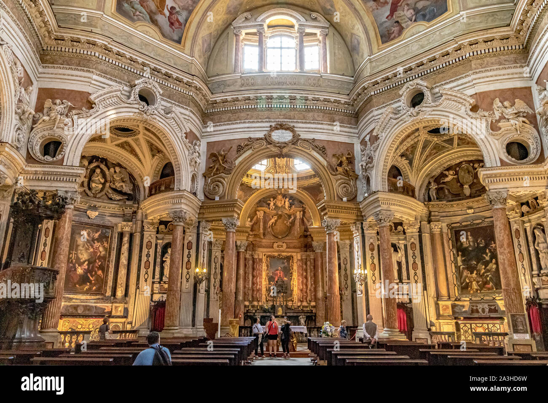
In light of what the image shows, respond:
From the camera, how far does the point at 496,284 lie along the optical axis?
55.1ft

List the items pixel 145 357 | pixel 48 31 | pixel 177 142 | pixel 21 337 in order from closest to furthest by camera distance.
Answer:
pixel 145 357 → pixel 21 337 → pixel 48 31 → pixel 177 142

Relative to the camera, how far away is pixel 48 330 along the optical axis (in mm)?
11977

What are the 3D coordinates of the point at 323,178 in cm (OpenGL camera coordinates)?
(223, 101, -1788)

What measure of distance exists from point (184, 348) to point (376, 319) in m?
9.72

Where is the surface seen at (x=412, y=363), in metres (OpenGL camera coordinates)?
(1.92, -2.25, -5.58)

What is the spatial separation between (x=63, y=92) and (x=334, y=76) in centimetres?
1182

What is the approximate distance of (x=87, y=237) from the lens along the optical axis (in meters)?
17.8

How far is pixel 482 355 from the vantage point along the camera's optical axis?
7.12 m

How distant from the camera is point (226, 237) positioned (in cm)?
1786

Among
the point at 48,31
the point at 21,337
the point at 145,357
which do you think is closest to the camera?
the point at 145,357

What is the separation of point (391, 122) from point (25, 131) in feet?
43.5

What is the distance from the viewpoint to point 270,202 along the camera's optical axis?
25.7 meters

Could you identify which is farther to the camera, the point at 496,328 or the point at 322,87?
the point at 322,87

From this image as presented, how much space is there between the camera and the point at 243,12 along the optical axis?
66.6 ft

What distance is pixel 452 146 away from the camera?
18.0m

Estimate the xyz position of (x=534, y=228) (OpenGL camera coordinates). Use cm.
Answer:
(984, -103, -1512)

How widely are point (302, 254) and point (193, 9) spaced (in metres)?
15.4

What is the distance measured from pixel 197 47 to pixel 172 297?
11237mm

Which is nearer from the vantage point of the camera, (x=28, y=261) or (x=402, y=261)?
(x=28, y=261)

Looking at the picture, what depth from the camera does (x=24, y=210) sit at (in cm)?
1168

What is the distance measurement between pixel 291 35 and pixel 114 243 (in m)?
13.4
